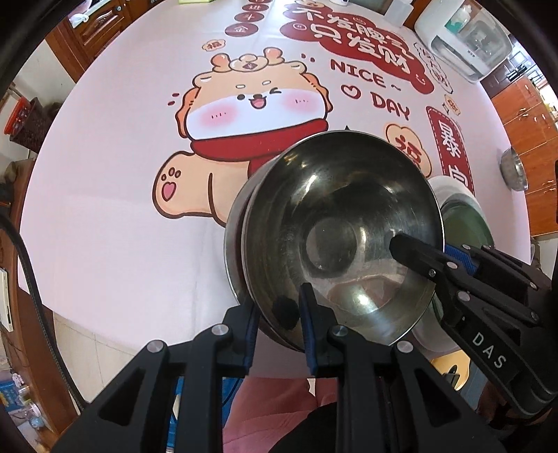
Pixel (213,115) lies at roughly 0.197 m from the camera.
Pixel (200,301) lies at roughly 0.173 m from the camera.
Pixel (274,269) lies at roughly 0.122 m from the camera.
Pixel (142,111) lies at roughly 0.188 m from the camera.
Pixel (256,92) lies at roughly 0.208 m from the camera.
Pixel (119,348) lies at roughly 0.153 m from the camera.
